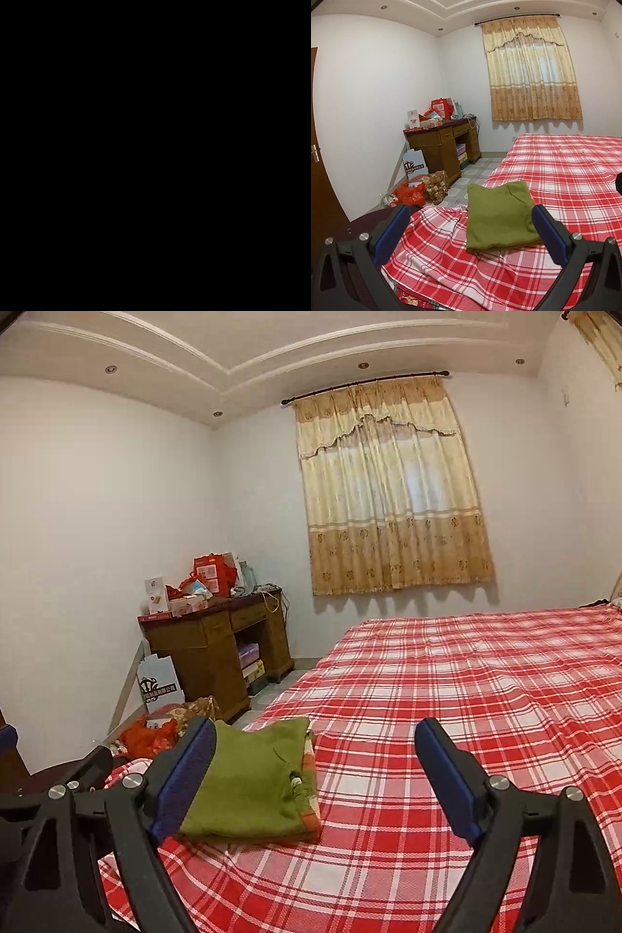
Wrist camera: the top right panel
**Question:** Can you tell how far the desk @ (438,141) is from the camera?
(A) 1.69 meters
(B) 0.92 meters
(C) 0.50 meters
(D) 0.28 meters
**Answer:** (A)

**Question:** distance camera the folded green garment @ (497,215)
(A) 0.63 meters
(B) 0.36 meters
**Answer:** (B)

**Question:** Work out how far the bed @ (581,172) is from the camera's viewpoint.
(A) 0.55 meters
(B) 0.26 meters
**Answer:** (A)

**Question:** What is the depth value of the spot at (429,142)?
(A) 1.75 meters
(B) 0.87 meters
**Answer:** (A)

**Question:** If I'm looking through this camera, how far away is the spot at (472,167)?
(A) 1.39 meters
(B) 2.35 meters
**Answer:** (B)

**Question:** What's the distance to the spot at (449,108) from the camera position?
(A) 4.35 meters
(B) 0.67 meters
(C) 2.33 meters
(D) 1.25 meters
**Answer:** (C)

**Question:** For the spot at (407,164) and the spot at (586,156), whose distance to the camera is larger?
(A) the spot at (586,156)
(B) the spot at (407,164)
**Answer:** (B)

